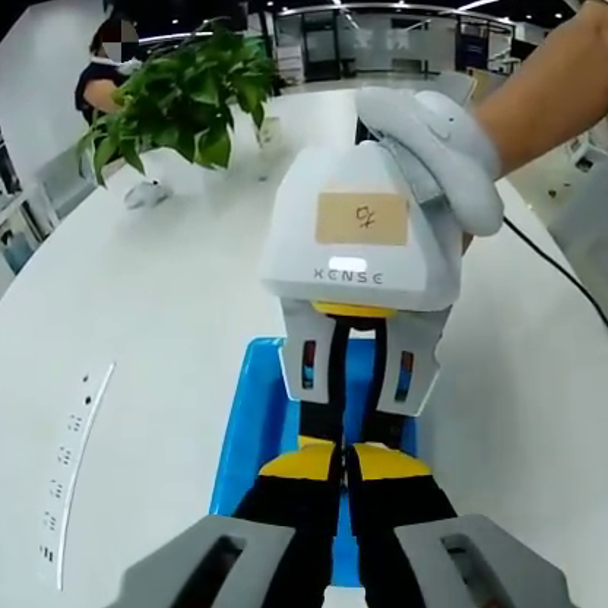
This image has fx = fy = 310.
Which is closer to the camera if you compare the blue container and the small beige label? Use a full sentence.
Comparing the blue container and the small beige label, the smaller distance from the camera belongs to the small beige label.

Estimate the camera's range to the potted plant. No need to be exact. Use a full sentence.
Looking through the camera, the potted plant is about 35 centimetres away.

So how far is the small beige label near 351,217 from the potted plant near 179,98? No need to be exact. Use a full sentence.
A straight line from the small beige label near 351,217 to the potted plant near 179,98 would be 47 centimetres long.

